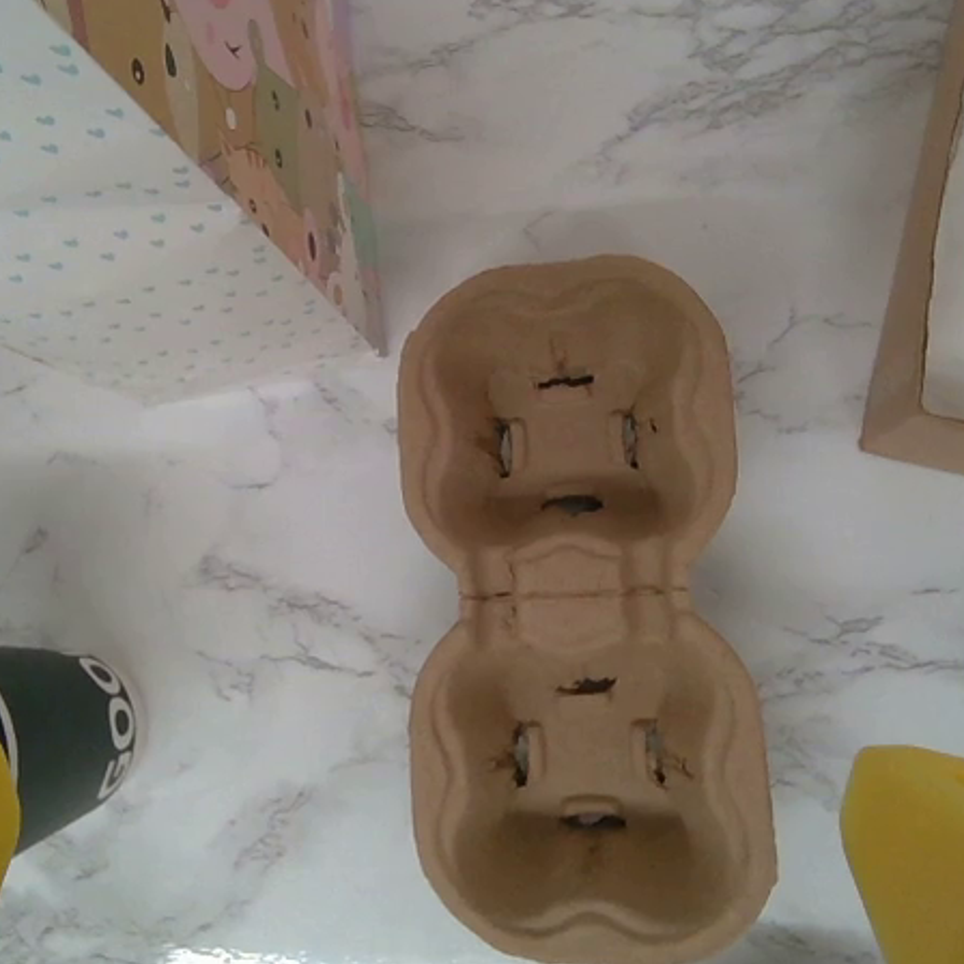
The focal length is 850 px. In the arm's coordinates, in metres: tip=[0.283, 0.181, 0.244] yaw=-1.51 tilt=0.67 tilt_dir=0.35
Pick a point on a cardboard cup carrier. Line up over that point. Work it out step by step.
Cardboard cup carrier: at (582, 625)
Spot straight below the gripper: (564, 685)
Gap right in the picture ≈ 0.009 m
Gap up in the picture ≈ 0.019 m
Picture right, in the arm's axes = (cos(yaw), sin(yaw)) = (cos(-1.51), sin(-1.51)) = (0.061, -0.998)
Picture up, in the arm's axes = (-sin(yaw), cos(yaw)) = (0.998, 0.061)
Move = gap right × picture right + gap up × picture up = 0.009 × (0.061, -0.998) + 0.019 × (0.998, 0.061) = (0.020, -0.008) m
Goal = tip + move = (0.283, 0.181) + (0.020, -0.008) = (0.303, 0.173) m
Length of the move = √(0.020² + (-0.008)²) = 0.022 m
Lined up before moving (within 0.02 m)? 0.022 ≥ 0.02, so no
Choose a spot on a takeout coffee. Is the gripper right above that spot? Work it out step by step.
Takeout coffee: at (26, 728)
Spot straight below the gripper: (564, 685)
Gap right in the picture ≈ -0.162 m
Gap up in the picture ≈ -0.012 m
Picture right, in the arm's axes = (cos(yaw), sin(yaw)) = (cos(-1.51), sin(-1.51)) = (0.061, -0.998)
Picture up, in the arm's axes = (-sin(yaw), cos(yaw)) = (0.998, 0.061)
Move = gap right × picture right + gap up × picture up = -0.162 × (0.061, -0.998) + (-0.012) × (0.998, 0.061) = (-0.022, 0.161) m
Goal = tip + move = (0.283, 0.181) + (-0.022, 0.161) = (0.261, 0.342) m
Length of the move = √((-0.022)² + 0.161²) = 0.162 m
Lined up (within 0.02 m)? 0.162 ≥ 0.02, so no
